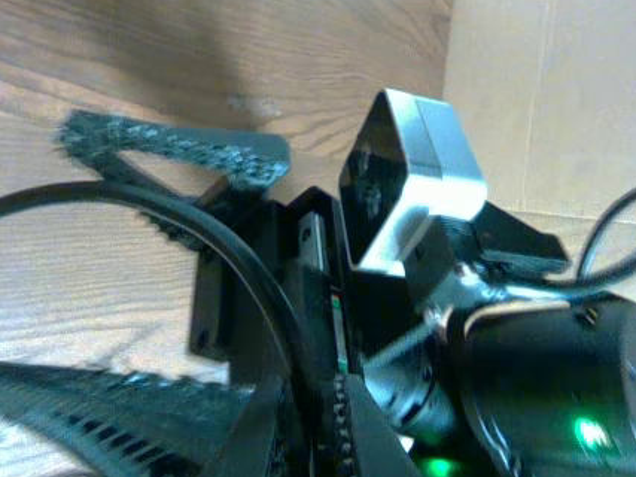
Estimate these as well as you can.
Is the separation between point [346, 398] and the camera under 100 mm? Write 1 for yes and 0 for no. 1
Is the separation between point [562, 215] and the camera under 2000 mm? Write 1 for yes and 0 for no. 1
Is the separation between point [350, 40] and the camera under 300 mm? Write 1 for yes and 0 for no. 0
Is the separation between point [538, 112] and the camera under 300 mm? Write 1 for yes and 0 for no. 0
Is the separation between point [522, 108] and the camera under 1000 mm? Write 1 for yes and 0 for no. 1
